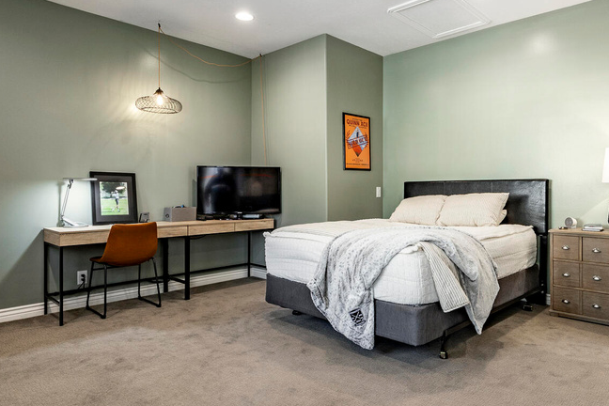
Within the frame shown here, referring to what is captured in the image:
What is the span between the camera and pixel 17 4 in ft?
12.9

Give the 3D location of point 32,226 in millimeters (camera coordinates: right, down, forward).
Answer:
(-2400, 201, 4045)

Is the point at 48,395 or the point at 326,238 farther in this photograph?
the point at 326,238

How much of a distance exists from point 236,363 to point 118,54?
342cm

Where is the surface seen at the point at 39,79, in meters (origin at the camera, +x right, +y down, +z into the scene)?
(-2.36, -1.12, 4.05)

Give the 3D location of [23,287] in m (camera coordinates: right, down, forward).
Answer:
(-2.43, 0.73, 3.99)

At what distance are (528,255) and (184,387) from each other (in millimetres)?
2989

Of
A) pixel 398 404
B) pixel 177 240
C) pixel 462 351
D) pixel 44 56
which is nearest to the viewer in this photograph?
pixel 398 404

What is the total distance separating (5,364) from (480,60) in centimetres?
483

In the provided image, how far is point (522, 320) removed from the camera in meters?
3.47

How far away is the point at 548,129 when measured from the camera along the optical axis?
399cm

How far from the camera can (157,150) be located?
4820 mm

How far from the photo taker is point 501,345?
288cm

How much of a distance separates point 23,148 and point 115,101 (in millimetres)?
938

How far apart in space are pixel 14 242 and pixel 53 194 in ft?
1.67

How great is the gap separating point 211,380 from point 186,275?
2.00 metres

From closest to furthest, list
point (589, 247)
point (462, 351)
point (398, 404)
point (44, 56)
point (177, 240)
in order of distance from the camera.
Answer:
point (398, 404)
point (462, 351)
point (589, 247)
point (44, 56)
point (177, 240)

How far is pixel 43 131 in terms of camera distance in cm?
409

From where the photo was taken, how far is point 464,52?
181 inches

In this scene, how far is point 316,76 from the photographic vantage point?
15.9 feet

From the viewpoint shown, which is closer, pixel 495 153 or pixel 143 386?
pixel 143 386

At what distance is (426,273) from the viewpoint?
2.55m

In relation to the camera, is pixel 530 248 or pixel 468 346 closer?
pixel 468 346
